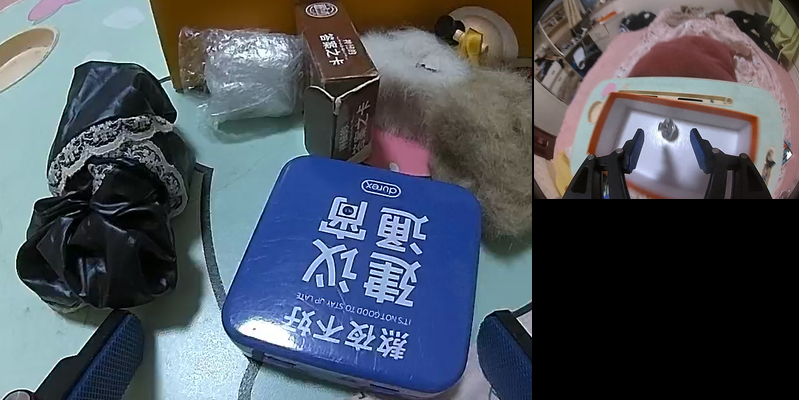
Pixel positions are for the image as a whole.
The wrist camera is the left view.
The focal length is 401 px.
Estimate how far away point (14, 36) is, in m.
0.223
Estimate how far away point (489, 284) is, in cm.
12.5
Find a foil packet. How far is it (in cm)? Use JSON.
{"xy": [246, 71], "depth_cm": 14.1}
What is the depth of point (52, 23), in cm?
22.8
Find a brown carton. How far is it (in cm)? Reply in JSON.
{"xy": [337, 71], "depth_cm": 12.3}
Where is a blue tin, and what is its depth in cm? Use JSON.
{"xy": [356, 279], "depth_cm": 10.3}
